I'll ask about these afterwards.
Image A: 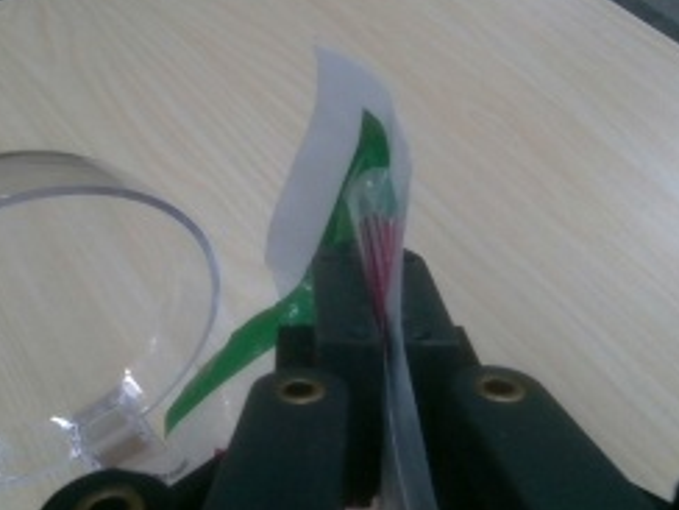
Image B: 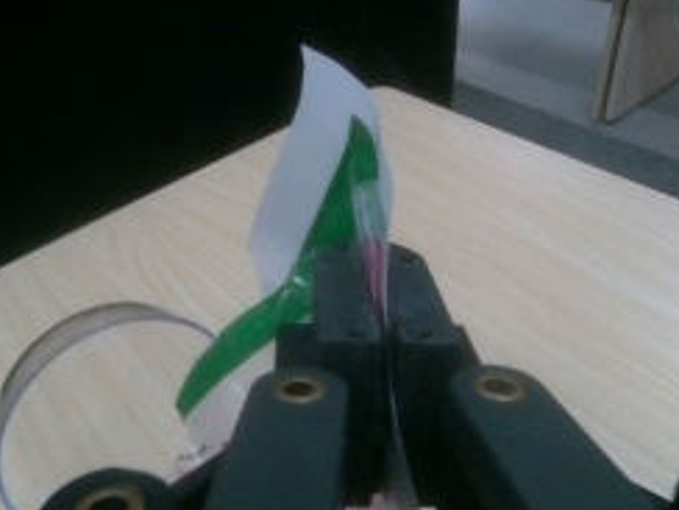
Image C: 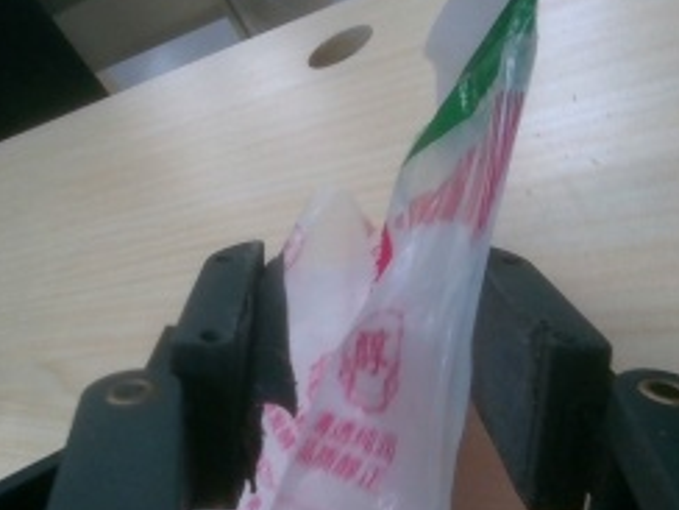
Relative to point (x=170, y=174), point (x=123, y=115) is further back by 0.131 metres.
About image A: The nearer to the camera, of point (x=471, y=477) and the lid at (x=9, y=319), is point (x=471, y=477).
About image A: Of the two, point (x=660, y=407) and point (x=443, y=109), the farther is point (x=443, y=109).
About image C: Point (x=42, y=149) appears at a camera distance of 0.571 metres.
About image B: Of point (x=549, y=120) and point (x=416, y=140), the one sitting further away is point (x=549, y=120).
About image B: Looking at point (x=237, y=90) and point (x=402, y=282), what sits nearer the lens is point (x=402, y=282).
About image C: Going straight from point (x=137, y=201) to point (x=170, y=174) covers 0.029 metres.
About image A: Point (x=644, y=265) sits 0.315 metres from the camera.
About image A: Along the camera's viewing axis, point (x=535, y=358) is 0.284 metres out.
